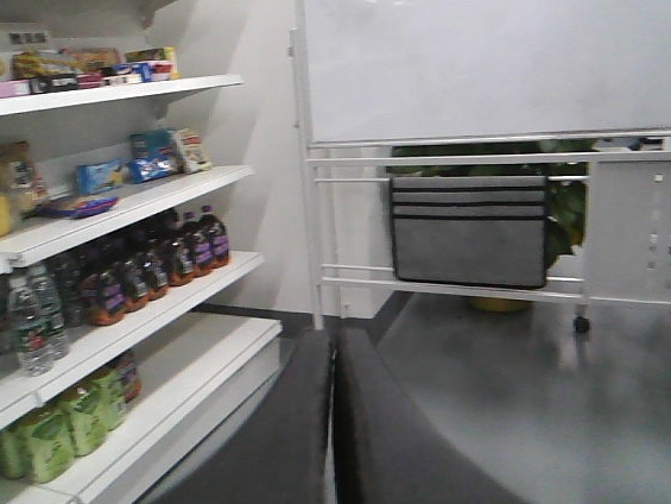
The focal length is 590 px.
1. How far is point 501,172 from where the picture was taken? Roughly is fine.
about 1.6 m
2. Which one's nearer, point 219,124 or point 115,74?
point 115,74
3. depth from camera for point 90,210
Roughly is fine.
about 1.4 m
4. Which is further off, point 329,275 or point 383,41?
point 329,275
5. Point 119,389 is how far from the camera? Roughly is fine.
about 1.6 m
